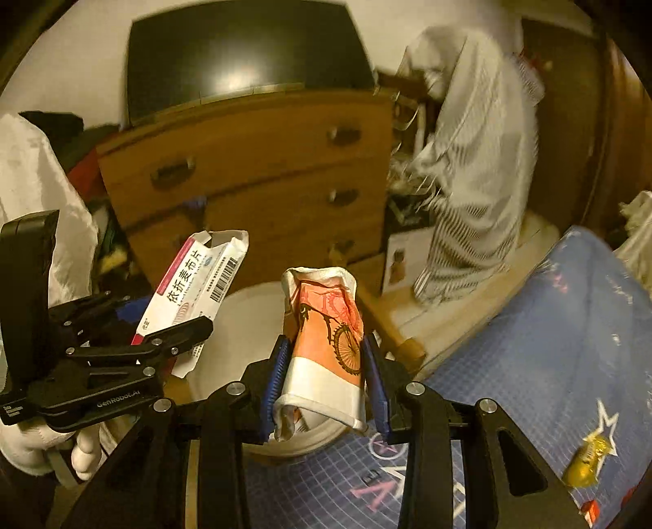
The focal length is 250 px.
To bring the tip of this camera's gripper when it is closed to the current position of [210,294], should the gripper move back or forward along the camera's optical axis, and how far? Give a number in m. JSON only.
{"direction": "forward", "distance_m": 0.037}

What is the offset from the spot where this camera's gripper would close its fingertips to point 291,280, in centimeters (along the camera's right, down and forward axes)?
(-1.8, -3.5, 0.2)

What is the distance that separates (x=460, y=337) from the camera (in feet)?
2.884

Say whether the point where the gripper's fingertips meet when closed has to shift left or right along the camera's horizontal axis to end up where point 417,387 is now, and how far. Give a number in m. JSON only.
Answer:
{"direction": "right", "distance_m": 0.030}

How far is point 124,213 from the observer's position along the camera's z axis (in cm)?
40.6

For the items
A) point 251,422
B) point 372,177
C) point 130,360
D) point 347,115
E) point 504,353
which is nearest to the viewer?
point 251,422

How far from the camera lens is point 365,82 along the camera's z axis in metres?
0.685

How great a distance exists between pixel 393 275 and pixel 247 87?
0.846 meters

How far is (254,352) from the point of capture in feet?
1.298

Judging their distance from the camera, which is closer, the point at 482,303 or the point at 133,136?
the point at 133,136

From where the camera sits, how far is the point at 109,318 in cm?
14.5

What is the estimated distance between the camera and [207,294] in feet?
0.541

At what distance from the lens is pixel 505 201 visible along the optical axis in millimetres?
1001

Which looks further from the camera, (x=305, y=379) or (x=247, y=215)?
(x=247, y=215)

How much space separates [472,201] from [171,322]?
42.76 inches

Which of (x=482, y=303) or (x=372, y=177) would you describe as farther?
(x=482, y=303)

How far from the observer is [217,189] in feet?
1.637

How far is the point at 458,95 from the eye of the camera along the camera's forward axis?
770 millimetres

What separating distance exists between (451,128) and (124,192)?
3.844 feet

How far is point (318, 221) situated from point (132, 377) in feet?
2.111

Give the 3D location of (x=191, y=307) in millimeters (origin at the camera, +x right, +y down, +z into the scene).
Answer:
(-96, 21, 163)

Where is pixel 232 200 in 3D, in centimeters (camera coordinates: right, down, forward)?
(-21.2, -18.1, 53.6)

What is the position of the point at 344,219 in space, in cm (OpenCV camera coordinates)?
(6.2, -17.5, 73.6)

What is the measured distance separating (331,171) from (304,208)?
123 mm

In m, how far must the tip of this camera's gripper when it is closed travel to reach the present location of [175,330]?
0.098

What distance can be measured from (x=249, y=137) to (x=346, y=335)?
50.8cm

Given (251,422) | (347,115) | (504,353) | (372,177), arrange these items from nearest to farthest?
(251,422)
(504,353)
(347,115)
(372,177)
